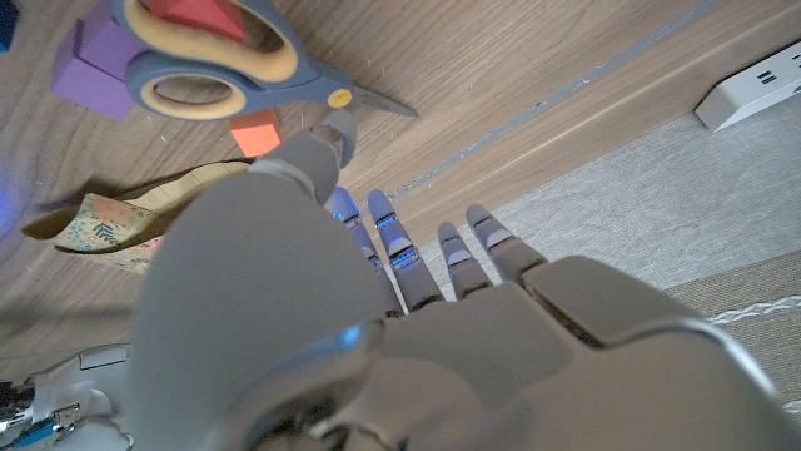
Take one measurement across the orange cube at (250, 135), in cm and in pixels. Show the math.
Physical size: about 3.0 cm
Endpoints: (235, 140), (279, 128)
Size in the image = sqrt((279 - 235)^2 + (140 - 128)^2) = 46 px
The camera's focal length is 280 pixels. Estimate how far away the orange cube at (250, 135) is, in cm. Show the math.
Distance from the camera = focal length * physical size / size in the image = 280 * 3.0 / 46 = 18.3 cm
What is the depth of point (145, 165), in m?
0.216
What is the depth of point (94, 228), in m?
0.204
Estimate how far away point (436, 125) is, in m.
0.289
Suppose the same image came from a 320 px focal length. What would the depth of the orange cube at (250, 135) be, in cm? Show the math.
Distance from the camera = focal length * physical size / size in the image = 320 * 3.0 / 46 = 20.9 cm
